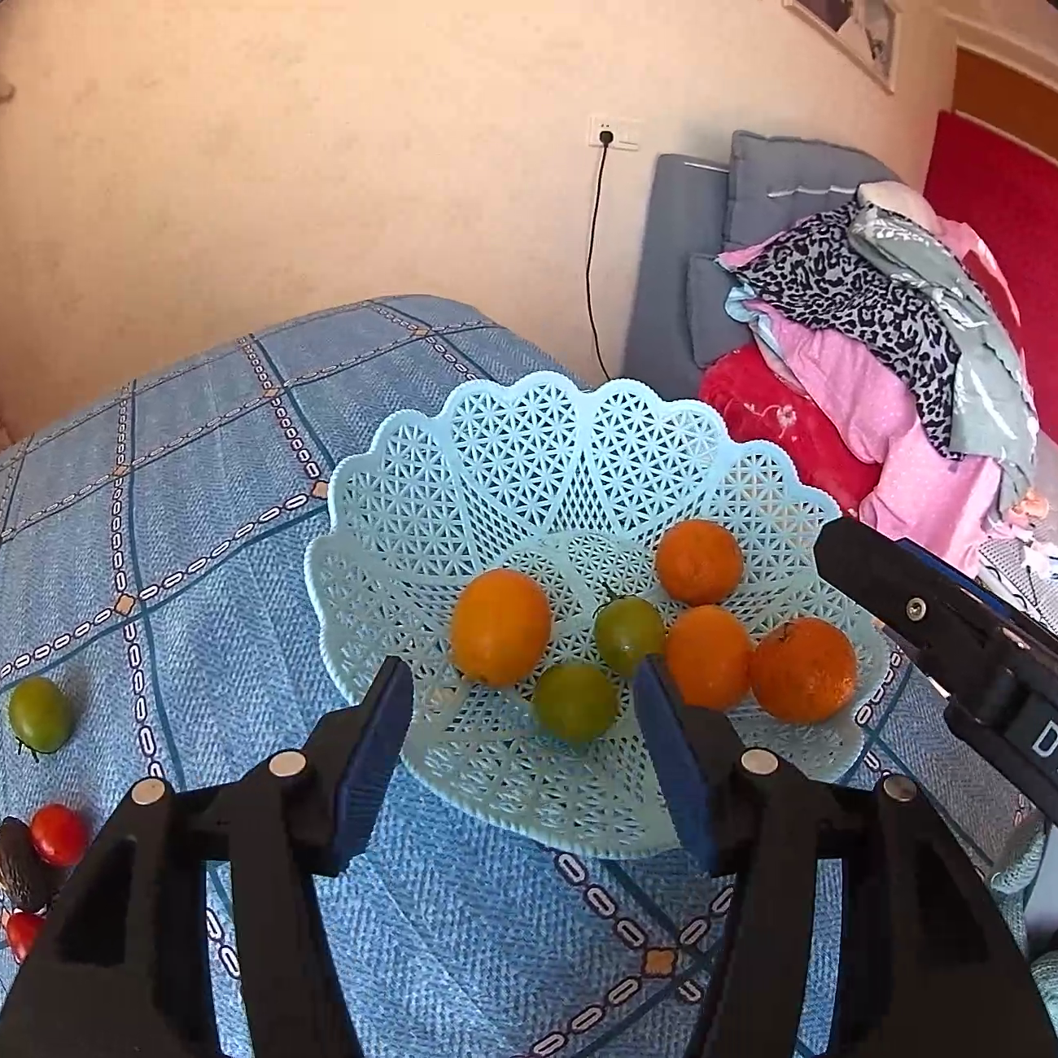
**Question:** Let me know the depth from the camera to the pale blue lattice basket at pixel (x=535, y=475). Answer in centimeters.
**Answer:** approx. 24.7 centimeters

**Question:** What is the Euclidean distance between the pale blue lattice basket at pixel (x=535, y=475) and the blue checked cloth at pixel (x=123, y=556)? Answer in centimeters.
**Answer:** approx. 23.3 centimeters

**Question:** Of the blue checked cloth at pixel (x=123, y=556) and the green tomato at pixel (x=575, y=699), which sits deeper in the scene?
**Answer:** the blue checked cloth

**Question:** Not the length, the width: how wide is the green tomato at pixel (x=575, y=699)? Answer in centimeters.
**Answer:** approx. 2.9 centimeters

